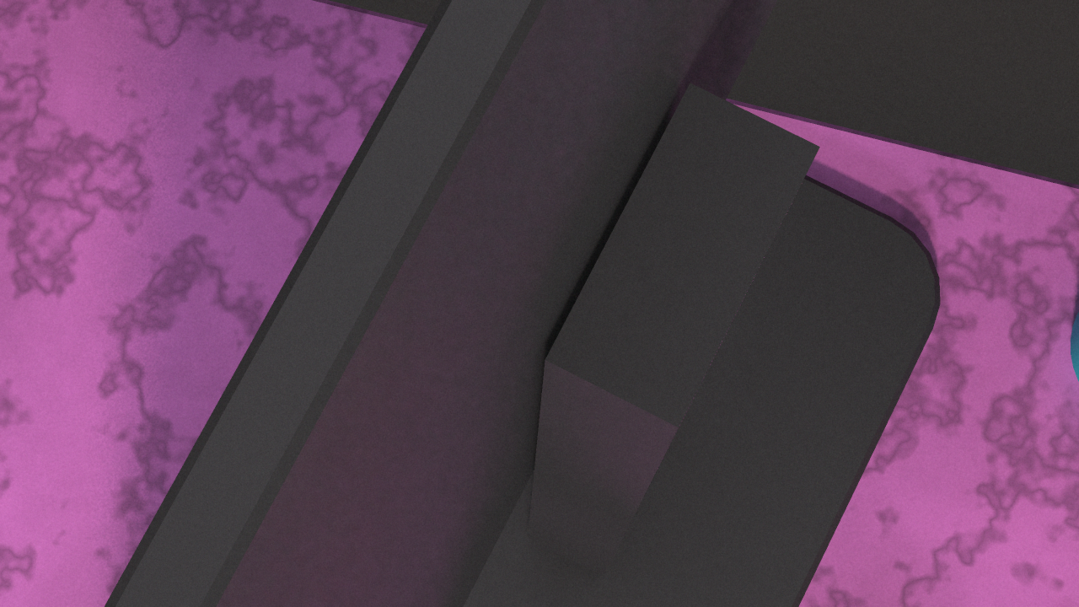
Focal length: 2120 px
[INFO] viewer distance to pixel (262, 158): 65.3cm
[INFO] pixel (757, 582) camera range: 61.7cm
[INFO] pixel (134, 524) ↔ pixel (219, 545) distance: 46.9cm
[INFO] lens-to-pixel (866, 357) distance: 63.2cm
